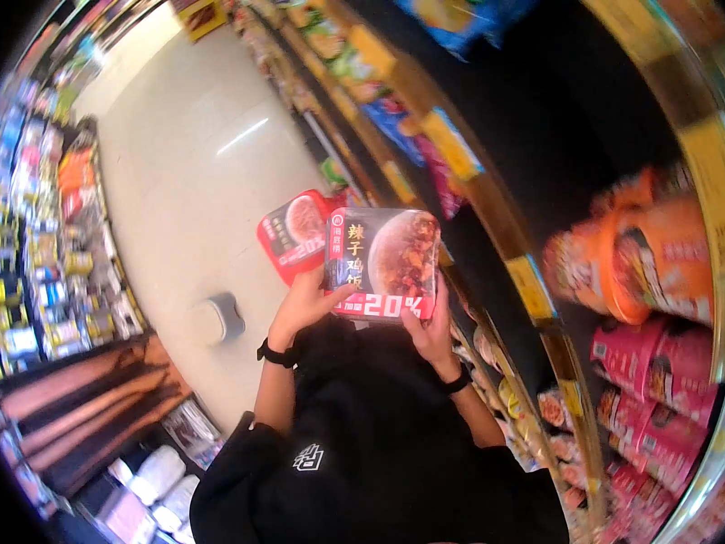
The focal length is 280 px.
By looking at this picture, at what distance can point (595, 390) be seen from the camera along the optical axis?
296 mm

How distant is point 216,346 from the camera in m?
1.309

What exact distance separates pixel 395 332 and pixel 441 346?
14.6 centimetres

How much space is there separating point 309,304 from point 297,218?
453 millimetres

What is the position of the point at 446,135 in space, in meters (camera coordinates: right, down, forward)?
(0.092, -0.154, 0.276)

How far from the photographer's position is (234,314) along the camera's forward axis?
4.509 ft

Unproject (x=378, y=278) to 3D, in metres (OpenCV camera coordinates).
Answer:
(0.025, 0.010, 0.416)

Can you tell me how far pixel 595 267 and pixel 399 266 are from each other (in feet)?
0.893

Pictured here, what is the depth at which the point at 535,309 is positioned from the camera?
0.979ft

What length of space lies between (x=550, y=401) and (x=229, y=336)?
56.16 inches

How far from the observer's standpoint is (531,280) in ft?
0.941

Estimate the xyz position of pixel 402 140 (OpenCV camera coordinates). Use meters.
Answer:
(0.073, -0.249, 0.483)

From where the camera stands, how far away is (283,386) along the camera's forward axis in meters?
0.399

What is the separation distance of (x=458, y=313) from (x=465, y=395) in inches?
16.46

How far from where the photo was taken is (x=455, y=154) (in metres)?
0.282

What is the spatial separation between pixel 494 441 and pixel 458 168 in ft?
1.406

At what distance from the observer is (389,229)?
40.5cm

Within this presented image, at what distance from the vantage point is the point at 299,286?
400 mm
